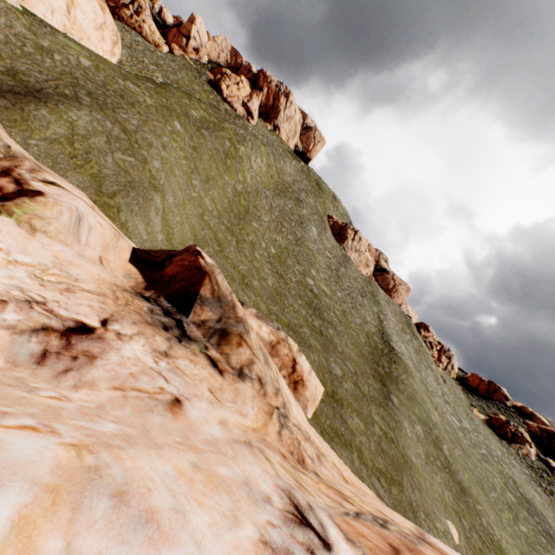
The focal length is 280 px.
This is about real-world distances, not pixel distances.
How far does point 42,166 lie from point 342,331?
25.0m

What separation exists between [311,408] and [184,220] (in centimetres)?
1348

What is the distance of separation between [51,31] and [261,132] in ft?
162

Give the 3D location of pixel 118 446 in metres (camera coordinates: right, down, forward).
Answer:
(-1.67, 1.77, 2.91)

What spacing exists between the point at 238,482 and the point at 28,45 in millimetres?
24050

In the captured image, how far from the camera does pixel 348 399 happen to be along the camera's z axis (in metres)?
18.5

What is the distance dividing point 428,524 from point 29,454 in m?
19.1

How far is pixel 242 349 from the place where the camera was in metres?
9.79

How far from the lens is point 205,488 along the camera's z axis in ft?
10.2

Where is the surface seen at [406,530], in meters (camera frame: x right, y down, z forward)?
(2.74, 5.38, 5.91)

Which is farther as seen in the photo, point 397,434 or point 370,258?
point 370,258

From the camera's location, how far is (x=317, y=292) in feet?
102

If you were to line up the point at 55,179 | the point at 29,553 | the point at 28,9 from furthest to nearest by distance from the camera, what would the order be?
the point at 28,9 → the point at 55,179 → the point at 29,553

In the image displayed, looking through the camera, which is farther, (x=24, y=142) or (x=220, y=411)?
(x=24, y=142)

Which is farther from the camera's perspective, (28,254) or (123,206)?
(123,206)

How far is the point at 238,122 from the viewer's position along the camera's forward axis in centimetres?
5825

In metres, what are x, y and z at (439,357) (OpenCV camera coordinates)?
(32.38, 16.06, 55.56)

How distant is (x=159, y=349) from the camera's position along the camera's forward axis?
25.1 ft

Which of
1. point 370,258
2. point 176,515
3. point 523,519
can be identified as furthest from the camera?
point 370,258

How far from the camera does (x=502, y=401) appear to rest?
54031 millimetres

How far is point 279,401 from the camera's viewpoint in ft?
30.0

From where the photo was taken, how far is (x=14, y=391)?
3.76 metres

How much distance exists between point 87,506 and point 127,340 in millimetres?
5565
